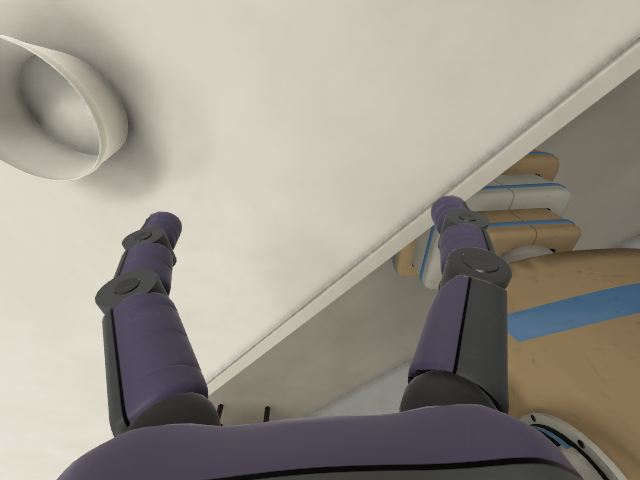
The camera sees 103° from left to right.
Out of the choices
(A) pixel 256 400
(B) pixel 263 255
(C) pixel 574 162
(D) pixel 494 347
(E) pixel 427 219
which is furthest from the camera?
(A) pixel 256 400

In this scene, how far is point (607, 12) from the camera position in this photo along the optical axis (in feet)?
0.693

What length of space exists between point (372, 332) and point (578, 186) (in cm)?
127.8

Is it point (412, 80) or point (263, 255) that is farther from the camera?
point (263, 255)

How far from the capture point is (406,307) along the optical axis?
5.014ft

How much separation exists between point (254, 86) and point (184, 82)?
0.199ft

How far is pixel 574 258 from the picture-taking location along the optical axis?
338 mm

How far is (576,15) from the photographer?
211mm

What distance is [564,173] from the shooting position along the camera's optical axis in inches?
43.01

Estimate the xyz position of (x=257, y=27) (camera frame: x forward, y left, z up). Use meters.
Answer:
(0.205, 0.050, 0.172)

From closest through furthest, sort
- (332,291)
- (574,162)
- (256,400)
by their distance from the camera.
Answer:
(332,291) → (574,162) → (256,400)

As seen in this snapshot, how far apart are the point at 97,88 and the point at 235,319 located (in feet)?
1.049

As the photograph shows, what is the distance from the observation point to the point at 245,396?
2.030 meters

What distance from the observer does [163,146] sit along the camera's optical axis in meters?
0.252

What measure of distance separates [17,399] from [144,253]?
0.731 metres

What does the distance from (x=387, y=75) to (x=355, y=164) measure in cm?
8.3

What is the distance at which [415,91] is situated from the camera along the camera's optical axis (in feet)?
0.775

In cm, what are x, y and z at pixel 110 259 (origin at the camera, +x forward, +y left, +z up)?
(32.4, 26.8, -2.5)

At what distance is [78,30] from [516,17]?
0.354 m

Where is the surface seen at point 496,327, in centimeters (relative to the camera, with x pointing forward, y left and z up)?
(6.5, -4.5, -2.3)

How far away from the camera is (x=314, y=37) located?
0.210m

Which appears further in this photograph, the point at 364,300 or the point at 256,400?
the point at 256,400

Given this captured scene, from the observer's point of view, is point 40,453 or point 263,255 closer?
point 263,255
